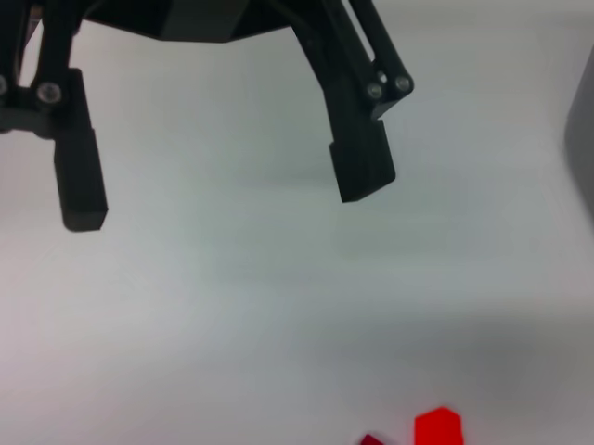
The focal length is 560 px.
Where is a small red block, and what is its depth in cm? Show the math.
Position in the image: (436, 429)
Endpoints: (414, 425), (461, 425)
Span in the image = 461 - 414 = 47 px
Actual span ≈ 1.8 cm
Distance = focal length × actual span / span in the image = 560 × 1.8 / 47 = 21.4 cm
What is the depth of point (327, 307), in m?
0.26
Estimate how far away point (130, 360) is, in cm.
24.2
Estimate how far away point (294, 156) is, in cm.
34.0
